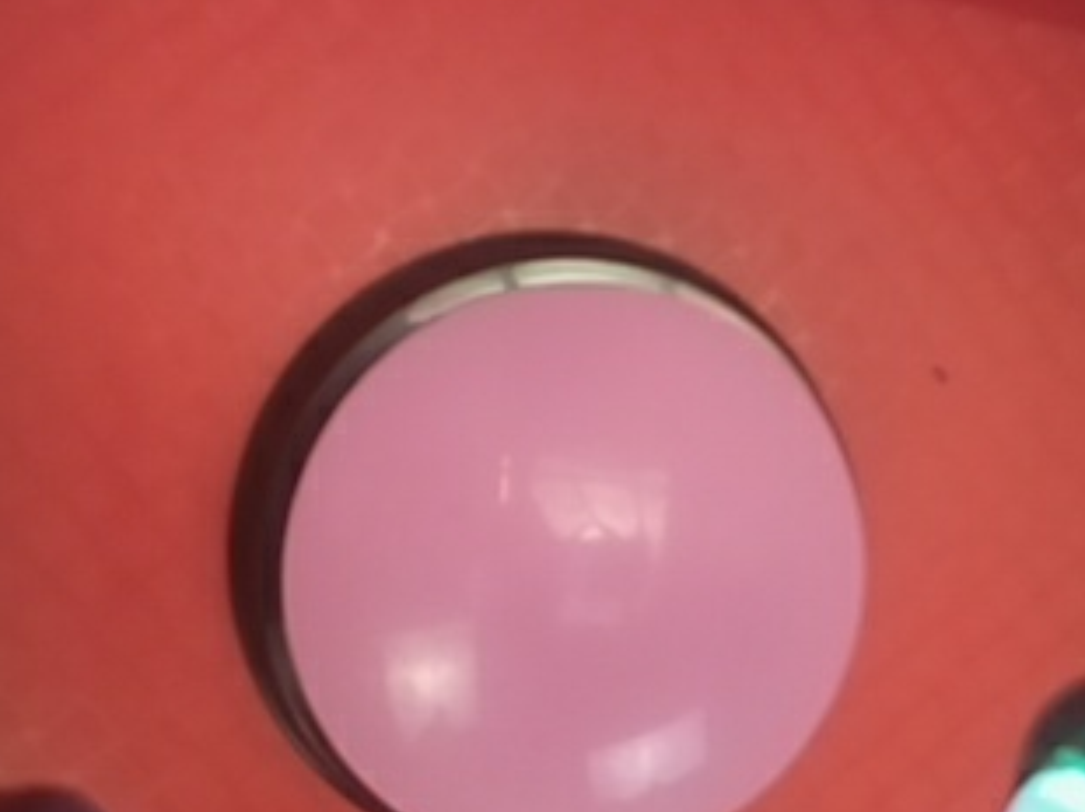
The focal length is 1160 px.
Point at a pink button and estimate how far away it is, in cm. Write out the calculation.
Location: (565, 561)
Edge pixels: (232, 549), (866, 549)
Apparent size = 866 - 232 = 634 px
Actual size: about 7.8 cm
Distance from the camera = focal length * actual size / apparent size = 1160 * 7.8 / 634 = 14.3 cm
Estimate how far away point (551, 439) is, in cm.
13.4
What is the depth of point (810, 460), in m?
0.141
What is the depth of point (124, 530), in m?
0.157
